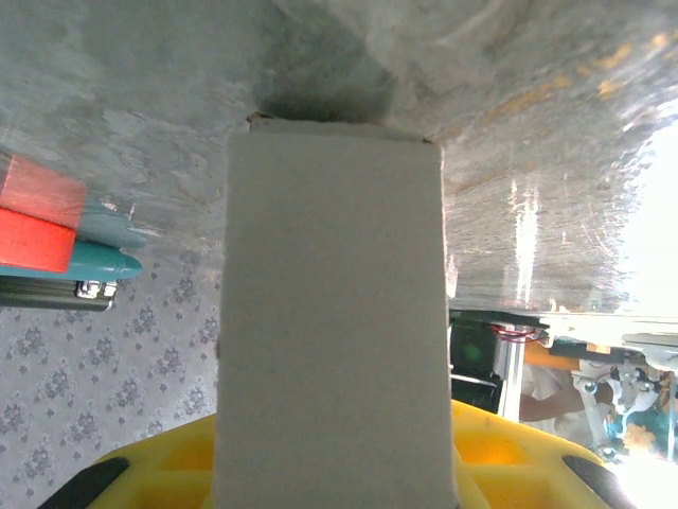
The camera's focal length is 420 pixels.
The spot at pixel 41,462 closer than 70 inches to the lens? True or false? true
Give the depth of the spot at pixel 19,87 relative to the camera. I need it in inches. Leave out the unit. 2.6
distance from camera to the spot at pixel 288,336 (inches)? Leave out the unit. 2.0
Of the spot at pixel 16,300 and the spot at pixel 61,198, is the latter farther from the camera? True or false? false
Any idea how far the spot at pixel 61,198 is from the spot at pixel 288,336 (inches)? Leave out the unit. 6.2
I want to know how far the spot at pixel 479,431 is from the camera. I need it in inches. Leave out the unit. 2.8
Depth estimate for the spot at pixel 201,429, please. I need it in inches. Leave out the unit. 2.9
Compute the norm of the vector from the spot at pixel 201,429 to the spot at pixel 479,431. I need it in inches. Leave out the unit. 1.9
